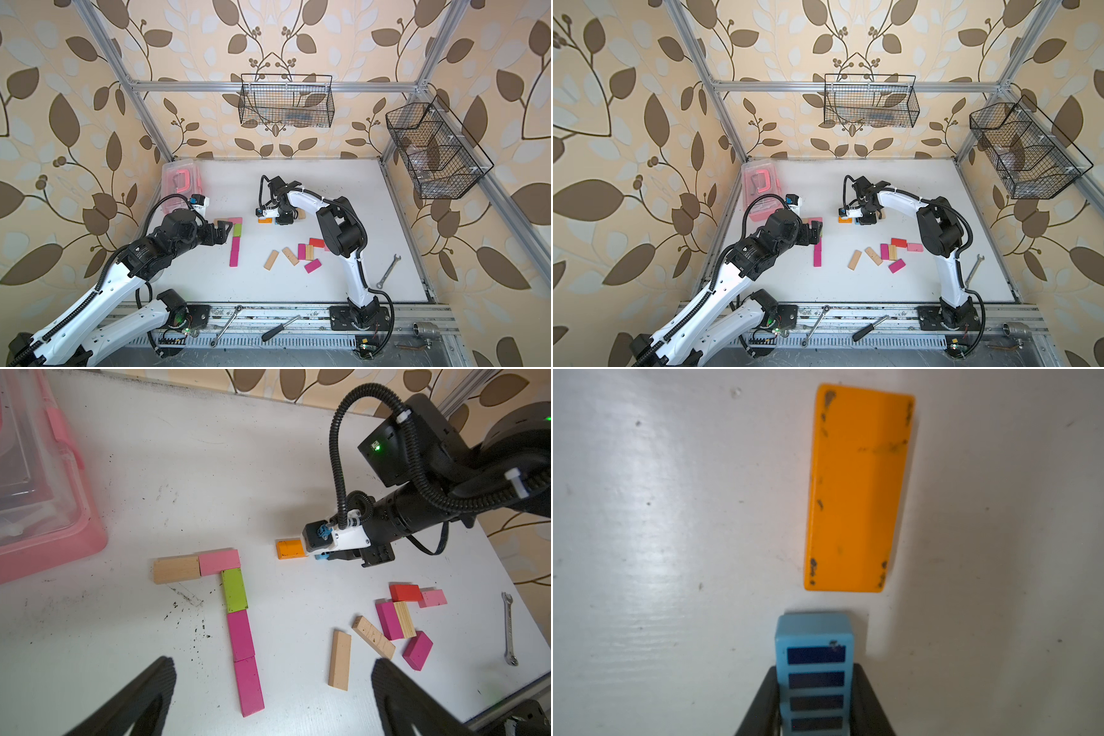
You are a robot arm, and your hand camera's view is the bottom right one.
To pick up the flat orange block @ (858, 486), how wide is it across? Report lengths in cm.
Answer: ~3.0 cm
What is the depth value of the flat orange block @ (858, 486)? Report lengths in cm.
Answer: ~6.8 cm
